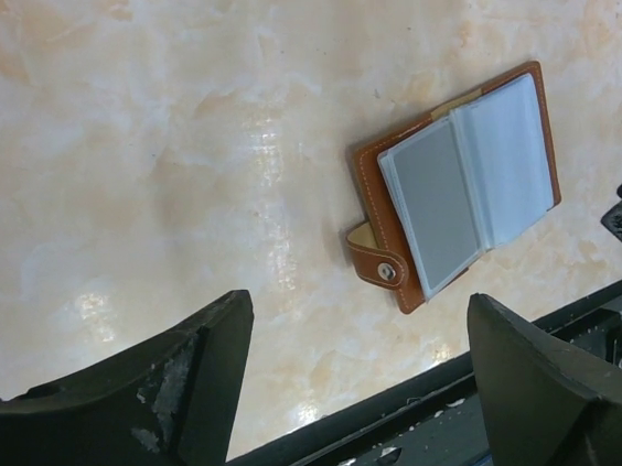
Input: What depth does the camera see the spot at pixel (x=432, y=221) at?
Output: The distance from the camera to the spot at pixel (x=432, y=221) is 27.2 centimetres.
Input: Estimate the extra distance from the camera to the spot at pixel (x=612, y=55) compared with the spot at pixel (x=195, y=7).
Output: Relative to the spot at pixel (x=195, y=7), the spot at pixel (x=612, y=55) is further back by 13.6 centimetres.
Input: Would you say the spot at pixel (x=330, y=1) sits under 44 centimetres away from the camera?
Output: Yes
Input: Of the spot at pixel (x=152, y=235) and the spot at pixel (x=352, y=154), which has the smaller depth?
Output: From the camera's viewpoint, the closer of the spot at pixel (x=152, y=235) and the spot at pixel (x=352, y=154) is the spot at pixel (x=152, y=235).
